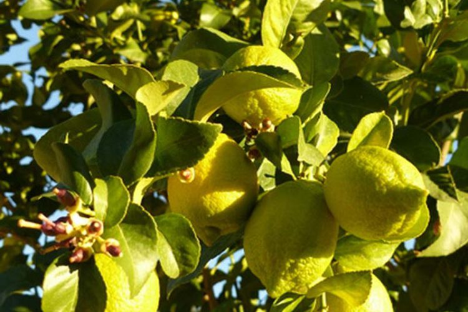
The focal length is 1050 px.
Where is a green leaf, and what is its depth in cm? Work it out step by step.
Position in the image: (233, 90)
Edge pixels: (197, 103), (294, 86)
Apparent size = √((294 - 197)² + (103 - 86)²) = 98 px
True size ≈ 7.2 cm
Depth = focal length · true size / apparent size = 1050 · 7.2 / 98 = 77.1 cm
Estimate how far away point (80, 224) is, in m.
0.68
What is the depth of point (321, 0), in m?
0.96
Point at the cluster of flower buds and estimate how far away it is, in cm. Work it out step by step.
Position in the image: (74, 231)
Edge pixels: (39, 213), (120, 256)
Apparent size = √((120 - 39)² + (256 - 213)²) = 92 px
True size ≈ 5.9 cm
Depth = focal length · true size / apparent size = 1050 · 5.9 / 92 = 67.3 cm
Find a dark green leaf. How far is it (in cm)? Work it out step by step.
Position in the image: (136, 245)
Edge pixels: (134, 204), (138, 291)
Apparent size = √((138 - 134)² + (291 - 204)²) = 87 px
True size ≈ 5.7 cm
Depth = focal length · true size / apparent size = 1050 · 5.7 / 87 = 68.8 cm
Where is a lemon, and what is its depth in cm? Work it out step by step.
Position in the image: (290, 238)
Edge pixels: (276, 296), (304, 181)
Apparent size = √((304 - 276)² + (296 - 181)²) = 118 px
True size ≈ 8.5 cm
Depth = focal length · true size / apparent size = 1050 · 8.5 / 118 = 75.6 cm
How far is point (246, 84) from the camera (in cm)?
75.9
